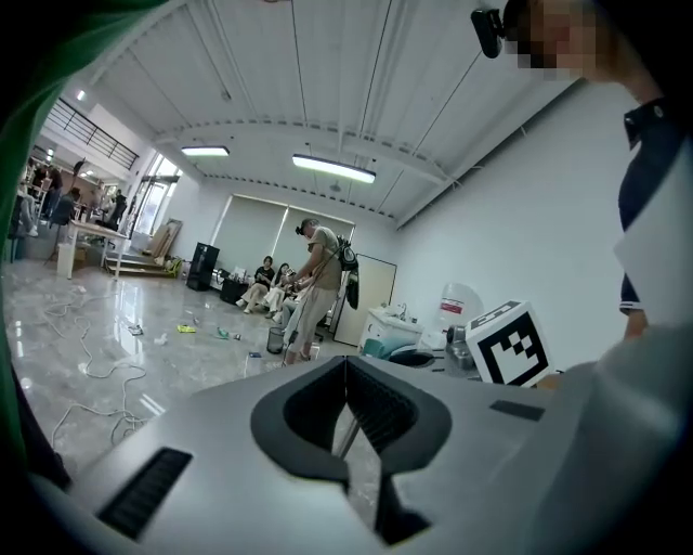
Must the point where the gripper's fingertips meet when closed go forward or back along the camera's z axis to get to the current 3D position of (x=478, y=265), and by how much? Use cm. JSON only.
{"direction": "forward", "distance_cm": 127.0}

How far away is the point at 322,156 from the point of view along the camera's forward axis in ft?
7.813

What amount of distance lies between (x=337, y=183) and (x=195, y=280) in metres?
3.791

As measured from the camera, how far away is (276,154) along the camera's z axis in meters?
2.467

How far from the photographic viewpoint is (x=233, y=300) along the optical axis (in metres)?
3.176

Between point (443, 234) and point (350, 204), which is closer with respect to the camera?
point (443, 234)

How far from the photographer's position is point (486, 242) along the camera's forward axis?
131.2cm

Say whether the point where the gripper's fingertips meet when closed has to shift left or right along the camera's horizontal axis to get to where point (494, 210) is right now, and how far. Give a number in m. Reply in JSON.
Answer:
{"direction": "right", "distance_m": 1.463}

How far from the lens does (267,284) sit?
3.552 metres

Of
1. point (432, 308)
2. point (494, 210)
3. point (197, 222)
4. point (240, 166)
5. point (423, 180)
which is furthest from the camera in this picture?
point (197, 222)

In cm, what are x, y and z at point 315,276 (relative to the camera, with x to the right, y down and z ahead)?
(-29.7, 0.1, 153.7)

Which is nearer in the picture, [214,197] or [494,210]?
[494,210]

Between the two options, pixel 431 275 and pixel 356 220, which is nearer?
pixel 431 275

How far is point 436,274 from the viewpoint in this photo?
2071 millimetres

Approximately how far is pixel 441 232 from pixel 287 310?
272.9cm

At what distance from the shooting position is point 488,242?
1.281 m

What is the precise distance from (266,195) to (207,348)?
148.74 inches

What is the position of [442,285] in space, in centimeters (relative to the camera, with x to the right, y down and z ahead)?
(120.0, 11.1, 189.4)

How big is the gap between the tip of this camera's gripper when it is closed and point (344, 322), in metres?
3.206

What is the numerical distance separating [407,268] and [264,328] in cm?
281.0

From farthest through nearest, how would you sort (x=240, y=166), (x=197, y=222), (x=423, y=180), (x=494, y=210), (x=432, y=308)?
(x=197, y=222) → (x=240, y=166) → (x=423, y=180) → (x=432, y=308) → (x=494, y=210)

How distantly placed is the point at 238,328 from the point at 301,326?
1.361 metres

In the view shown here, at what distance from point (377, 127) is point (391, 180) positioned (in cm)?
106.7

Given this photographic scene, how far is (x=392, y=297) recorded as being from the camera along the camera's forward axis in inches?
133.48

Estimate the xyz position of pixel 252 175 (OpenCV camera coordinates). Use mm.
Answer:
(-2287, -2478, 3293)

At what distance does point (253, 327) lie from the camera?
2.416m

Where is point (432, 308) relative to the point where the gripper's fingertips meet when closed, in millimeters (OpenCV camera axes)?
(1097, 355, 1848)
